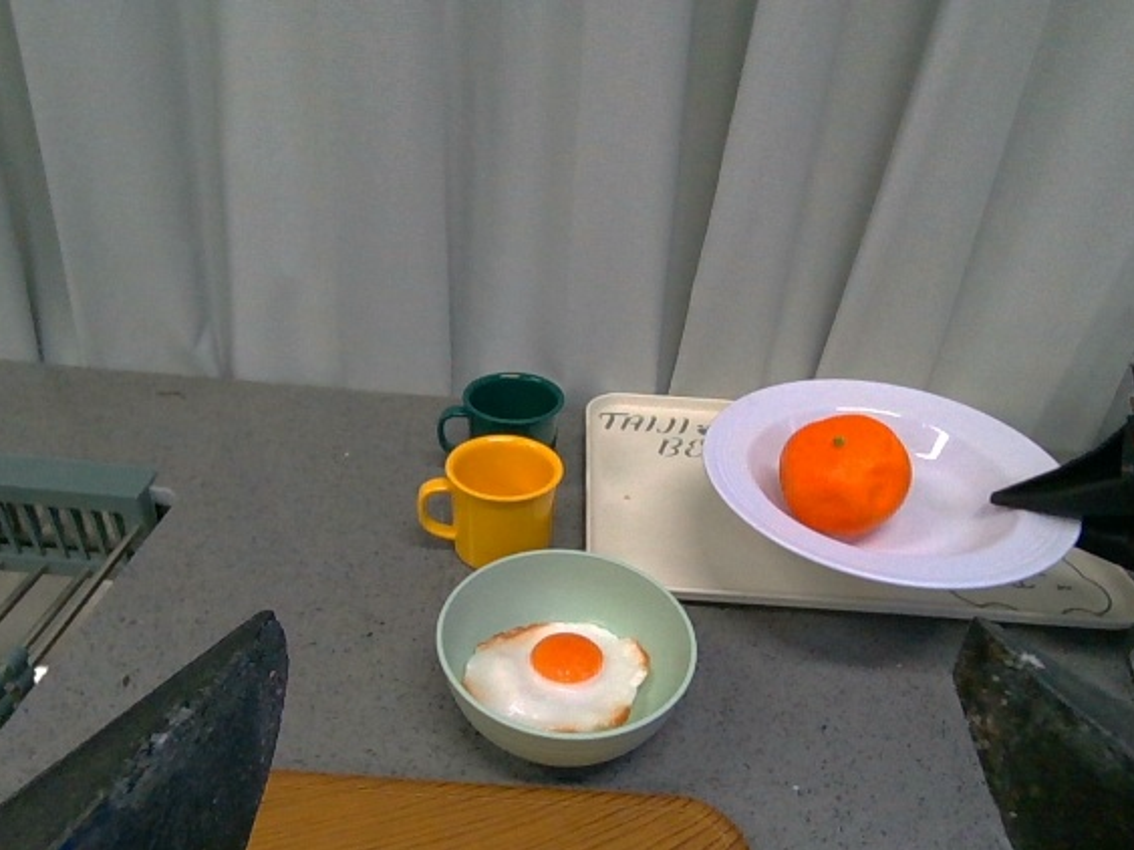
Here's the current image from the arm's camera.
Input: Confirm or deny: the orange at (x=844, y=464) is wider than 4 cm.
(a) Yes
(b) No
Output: a
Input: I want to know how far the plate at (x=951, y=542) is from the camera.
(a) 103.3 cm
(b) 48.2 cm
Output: b
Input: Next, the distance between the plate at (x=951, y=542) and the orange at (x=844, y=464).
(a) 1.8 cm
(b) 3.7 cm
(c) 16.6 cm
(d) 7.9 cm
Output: d
